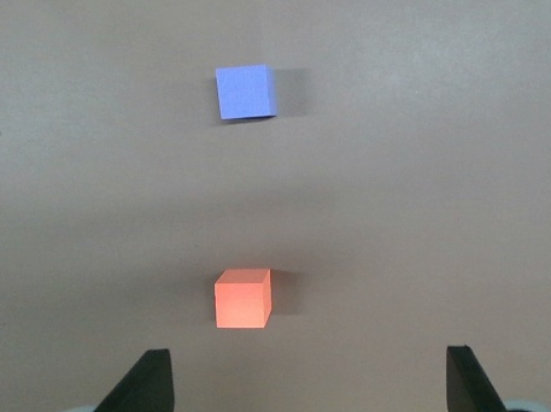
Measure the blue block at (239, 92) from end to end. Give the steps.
Actual size: about 6.5 cm
Endpoints: (219, 94), (274, 89)
Size in pixels = sqrt((274 - 219)^2 + (94 - 89)^2) = 55 px
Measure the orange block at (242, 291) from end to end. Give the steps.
Actual size: about 7.7 cm
Endpoints: (242, 269), (242, 327)
Size in pixels = 327 - 269 = 58 px
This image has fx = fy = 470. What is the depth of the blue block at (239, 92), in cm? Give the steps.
Depth = focal length * actual size / size in pixels = 470 * 6.5 / 55 = 55.5 cm
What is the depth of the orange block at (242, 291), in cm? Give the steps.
Depth = focal length * actual size / size in pixels = 470 * 7.7 / 58 = 62.4 cm
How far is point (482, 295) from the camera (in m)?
0.651
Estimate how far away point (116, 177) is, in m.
0.634
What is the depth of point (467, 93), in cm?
60.7
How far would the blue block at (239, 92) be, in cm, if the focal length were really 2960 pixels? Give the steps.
Depth = focal length * actual size / size in pixels = 2960 * 6.5 / 55 = 349.8 cm
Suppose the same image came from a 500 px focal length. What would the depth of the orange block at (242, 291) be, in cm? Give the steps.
Depth = focal length * actual size / size in pixels = 500 * 7.7 / 58 = 66.4 cm
